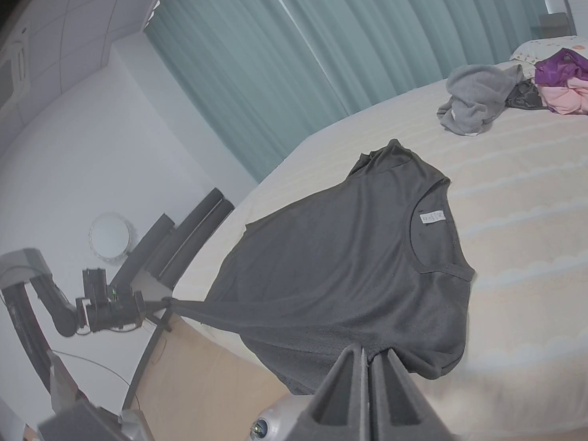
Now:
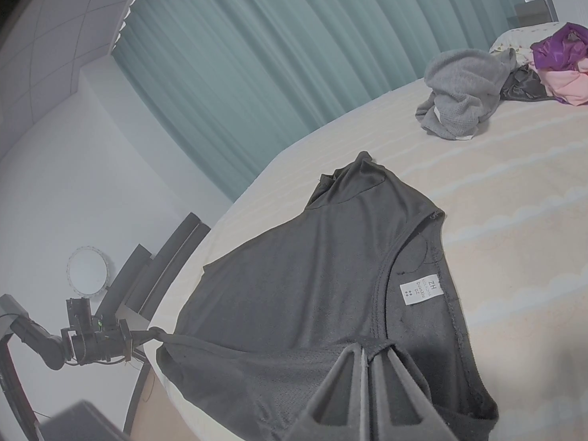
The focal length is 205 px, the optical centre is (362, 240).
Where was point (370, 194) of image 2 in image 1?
[399, 169]
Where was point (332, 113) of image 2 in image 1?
[357, 103]
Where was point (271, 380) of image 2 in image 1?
[329, 276]
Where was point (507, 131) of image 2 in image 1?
[503, 131]
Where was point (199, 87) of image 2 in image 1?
[232, 70]
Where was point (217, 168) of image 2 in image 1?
[244, 148]
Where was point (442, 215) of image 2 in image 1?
[448, 181]
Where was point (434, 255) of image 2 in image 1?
[442, 202]
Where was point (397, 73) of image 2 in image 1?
[423, 70]
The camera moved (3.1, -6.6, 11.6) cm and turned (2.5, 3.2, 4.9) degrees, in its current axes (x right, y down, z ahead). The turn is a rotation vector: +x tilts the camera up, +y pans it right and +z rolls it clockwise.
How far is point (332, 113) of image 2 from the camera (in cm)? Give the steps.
In image 1: (357, 103)
Lens distortion: too large to triangulate
Depth by eye ≈ 140.7 cm
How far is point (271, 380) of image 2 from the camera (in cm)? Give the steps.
In image 1: (329, 276)
Lens distortion: too large to triangulate
Depth by eye ≈ 16.4 cm
